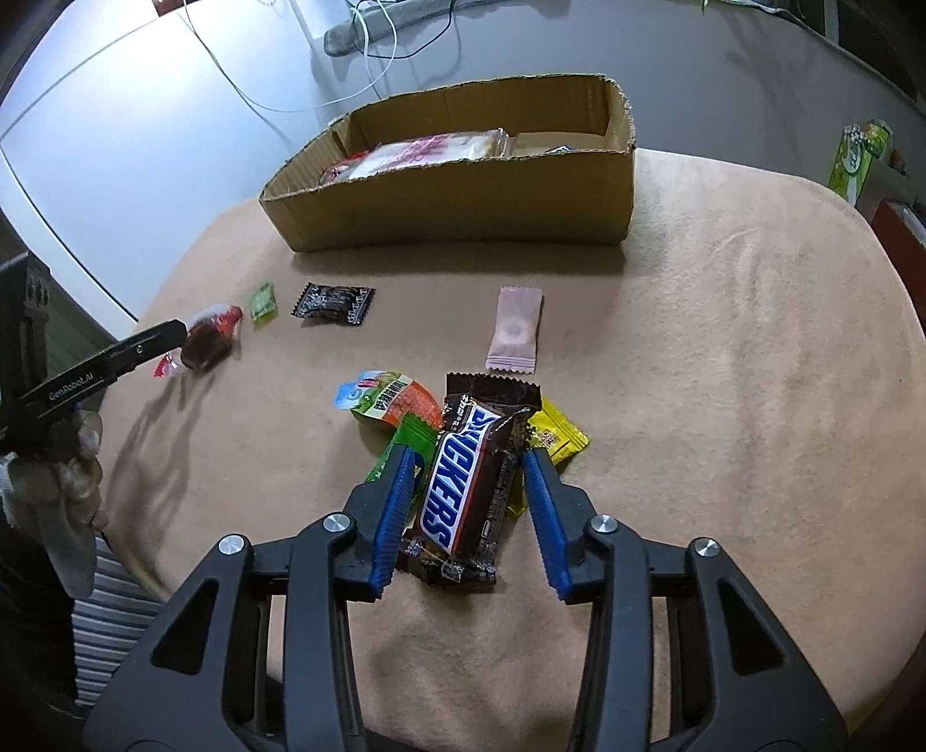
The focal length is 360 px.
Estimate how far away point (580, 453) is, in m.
0.13
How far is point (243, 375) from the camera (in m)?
0.20
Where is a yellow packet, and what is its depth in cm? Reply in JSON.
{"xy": [556, 434], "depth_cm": 13.2}
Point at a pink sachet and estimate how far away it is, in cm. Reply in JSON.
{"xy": [515, 336], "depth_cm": 16.7}
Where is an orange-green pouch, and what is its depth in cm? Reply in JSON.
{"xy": [388, 400], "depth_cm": 14.4}
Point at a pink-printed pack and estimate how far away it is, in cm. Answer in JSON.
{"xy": [423, 154], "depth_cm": 22.1}
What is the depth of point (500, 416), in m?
0.12
